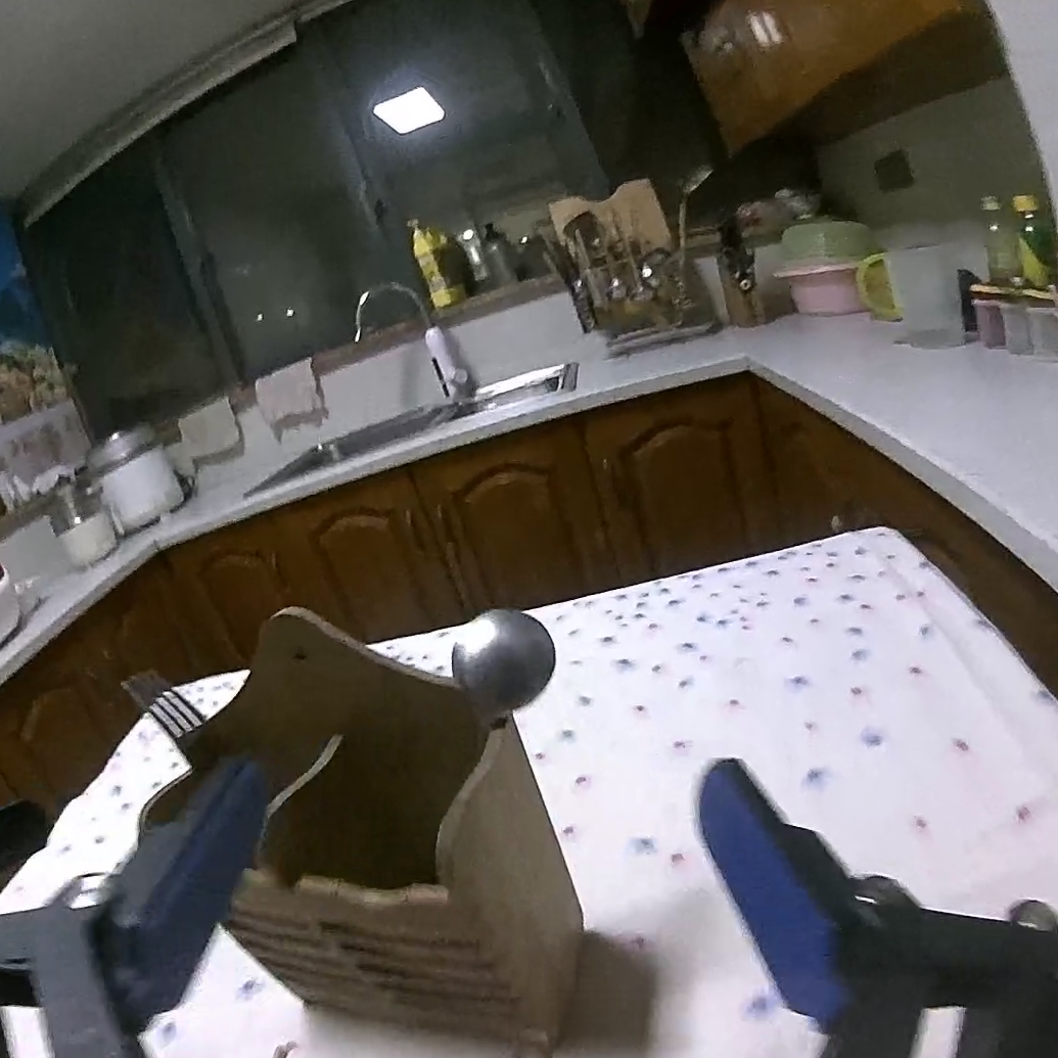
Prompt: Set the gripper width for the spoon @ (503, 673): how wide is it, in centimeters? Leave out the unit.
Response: 3.5

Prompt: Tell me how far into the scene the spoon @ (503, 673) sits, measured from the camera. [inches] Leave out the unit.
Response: 8.2

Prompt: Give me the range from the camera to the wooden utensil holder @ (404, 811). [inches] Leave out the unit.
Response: 9.3

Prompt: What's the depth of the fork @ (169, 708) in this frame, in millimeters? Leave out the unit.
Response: 246

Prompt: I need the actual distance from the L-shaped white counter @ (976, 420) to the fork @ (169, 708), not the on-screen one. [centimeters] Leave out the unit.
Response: 70.2

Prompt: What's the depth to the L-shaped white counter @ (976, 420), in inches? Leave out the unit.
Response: 18.3

